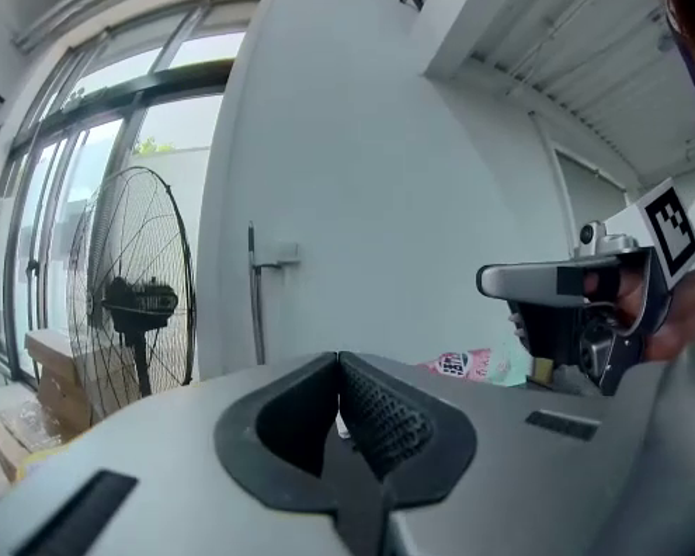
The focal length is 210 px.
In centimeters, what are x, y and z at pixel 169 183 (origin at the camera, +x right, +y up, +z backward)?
(-115.4, 57.9, -102.3)

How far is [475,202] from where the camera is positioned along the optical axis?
1053mm

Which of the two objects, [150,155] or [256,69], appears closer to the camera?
[256,69]

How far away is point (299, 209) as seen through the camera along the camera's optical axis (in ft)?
2.807

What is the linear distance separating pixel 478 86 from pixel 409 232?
1463mm

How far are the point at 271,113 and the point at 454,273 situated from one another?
1.222 m

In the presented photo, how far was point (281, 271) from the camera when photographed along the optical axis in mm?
836

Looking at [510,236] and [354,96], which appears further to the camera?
[510,236]

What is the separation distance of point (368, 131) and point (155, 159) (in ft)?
4.822

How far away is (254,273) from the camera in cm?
77.2

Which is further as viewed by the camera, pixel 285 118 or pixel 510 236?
pixel 510 236

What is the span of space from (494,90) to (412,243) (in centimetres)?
159.8

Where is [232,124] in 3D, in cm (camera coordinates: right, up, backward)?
(-55.8, 73.2, -78.0)

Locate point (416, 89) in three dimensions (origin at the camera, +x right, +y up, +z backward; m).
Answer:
(0.459, 1.176, -1.004)

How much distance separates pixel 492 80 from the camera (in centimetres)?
104.4

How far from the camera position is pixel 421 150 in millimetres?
991

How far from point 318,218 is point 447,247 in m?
0.645

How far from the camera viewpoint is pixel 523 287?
0.439 ft

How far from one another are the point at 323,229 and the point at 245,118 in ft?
2.315

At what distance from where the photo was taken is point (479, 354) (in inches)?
20.87

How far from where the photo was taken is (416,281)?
0.958 m
